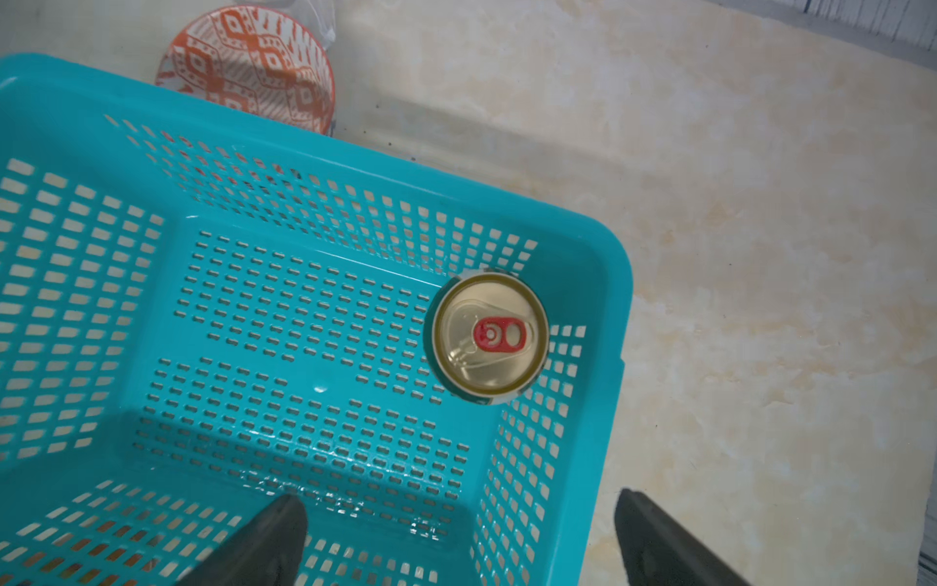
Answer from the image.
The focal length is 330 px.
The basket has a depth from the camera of 17.1 cm.
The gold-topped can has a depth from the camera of 15.4 cm.
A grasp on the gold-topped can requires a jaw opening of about 5.8 cm.
